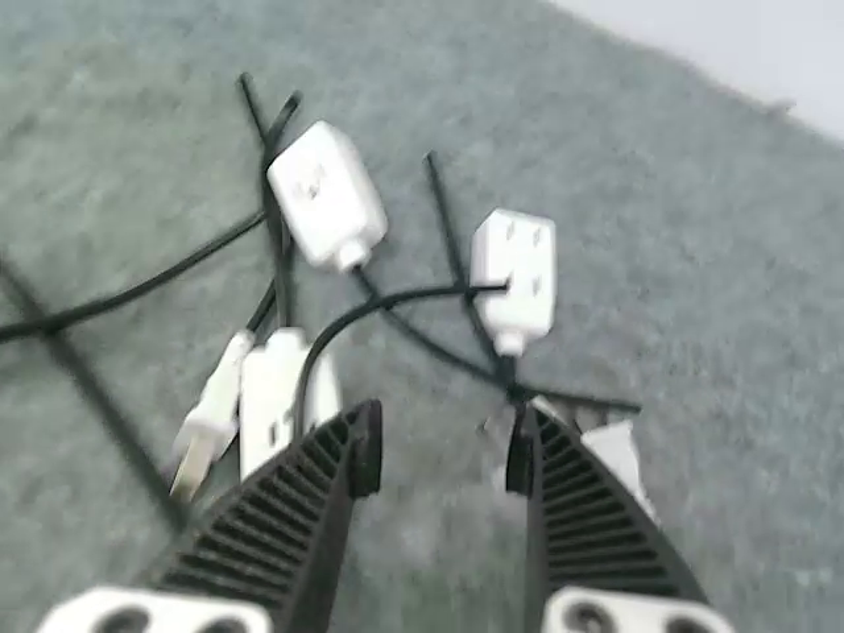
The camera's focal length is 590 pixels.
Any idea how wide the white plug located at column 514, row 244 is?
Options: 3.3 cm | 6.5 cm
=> 3.3 cm
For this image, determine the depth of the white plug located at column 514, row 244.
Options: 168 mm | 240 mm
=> 240 mm
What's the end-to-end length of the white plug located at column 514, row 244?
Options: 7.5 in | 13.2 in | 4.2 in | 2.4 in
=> 2.4 in
